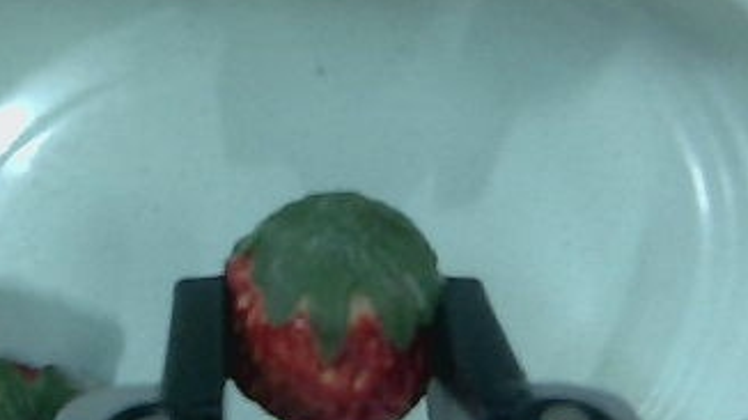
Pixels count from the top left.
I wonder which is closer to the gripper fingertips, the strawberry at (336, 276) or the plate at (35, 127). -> strawberry
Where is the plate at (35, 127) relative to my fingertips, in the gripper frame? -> left: 44 mm, then up: 30 mm, then forward: 7 mm
